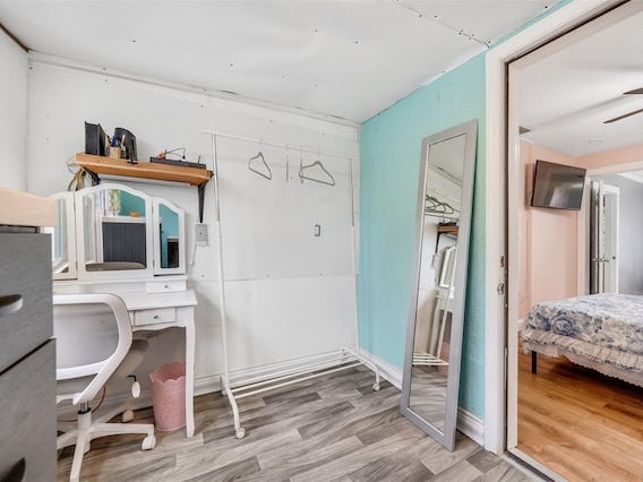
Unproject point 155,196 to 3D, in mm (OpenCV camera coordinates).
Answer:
(-1124, -305, 2102)

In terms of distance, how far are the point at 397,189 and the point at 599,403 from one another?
6.91 ft

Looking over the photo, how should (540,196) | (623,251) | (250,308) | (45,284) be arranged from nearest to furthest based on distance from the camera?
1. (45,284)
2. (250,308)
3. (540,196)
4. (623,251)

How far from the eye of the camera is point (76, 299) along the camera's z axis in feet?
4.30

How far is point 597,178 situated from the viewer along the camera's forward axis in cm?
382

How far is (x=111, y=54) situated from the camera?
1.83m

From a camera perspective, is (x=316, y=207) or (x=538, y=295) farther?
(x=538, y=295)

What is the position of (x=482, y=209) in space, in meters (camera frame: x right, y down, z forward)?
(0.91, -0.17, 1.64)

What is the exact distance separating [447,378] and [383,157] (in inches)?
66.8

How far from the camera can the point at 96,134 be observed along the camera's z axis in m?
1.81

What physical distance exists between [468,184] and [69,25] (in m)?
2.27

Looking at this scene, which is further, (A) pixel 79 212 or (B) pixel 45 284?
(A) pixel 79 212

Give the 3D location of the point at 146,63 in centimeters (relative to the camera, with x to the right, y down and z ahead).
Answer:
(-108, -110, 192)

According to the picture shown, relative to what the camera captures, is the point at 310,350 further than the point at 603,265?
No

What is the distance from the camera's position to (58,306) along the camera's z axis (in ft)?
4.31

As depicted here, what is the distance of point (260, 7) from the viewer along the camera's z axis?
1.43 m

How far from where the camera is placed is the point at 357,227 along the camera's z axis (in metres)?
2.80

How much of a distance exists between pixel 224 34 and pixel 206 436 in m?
2.25

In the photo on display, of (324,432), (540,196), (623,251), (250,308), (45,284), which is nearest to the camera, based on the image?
(45,284)

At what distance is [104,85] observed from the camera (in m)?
2.00

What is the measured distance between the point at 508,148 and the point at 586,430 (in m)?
1.77

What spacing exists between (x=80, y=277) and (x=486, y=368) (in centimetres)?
242

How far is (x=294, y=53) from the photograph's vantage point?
176cm
